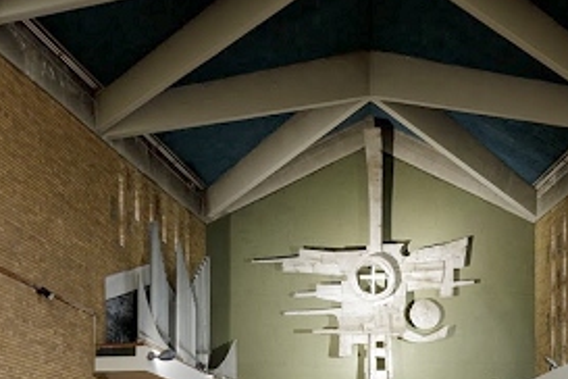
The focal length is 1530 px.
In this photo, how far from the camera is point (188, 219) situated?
31.1 meters

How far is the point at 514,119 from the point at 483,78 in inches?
61.7

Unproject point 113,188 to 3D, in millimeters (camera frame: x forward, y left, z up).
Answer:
(24978, 2744, 10)

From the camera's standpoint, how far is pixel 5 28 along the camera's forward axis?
65.2ft

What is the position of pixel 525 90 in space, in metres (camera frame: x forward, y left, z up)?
(24.63, -3.89, 1.59)

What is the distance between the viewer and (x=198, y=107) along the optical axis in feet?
80.8

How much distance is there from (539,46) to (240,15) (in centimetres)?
435

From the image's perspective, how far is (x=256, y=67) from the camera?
2534cm

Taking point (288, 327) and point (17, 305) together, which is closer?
point (17, 305)

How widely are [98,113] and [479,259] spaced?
11.8 metres

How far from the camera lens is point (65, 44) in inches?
856

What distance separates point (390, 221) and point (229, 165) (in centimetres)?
398

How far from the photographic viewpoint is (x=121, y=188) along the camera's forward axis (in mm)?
25507

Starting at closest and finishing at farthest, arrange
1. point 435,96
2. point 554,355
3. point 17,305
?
1. point 17,305
2. point 435,96
3. point 554,355

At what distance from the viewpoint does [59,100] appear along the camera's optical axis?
21.9m

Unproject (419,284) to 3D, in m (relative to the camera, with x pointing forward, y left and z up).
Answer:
(32.79, -2.90, -2.03)

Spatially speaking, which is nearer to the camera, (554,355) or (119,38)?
(119,38)

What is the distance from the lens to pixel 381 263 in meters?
32.7

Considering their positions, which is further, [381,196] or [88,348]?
[381,196]

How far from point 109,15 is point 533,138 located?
1002 centimetres

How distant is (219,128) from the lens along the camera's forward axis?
2879 centimetres

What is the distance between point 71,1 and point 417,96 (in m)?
8.54

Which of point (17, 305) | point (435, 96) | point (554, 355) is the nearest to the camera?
point (17, 305)
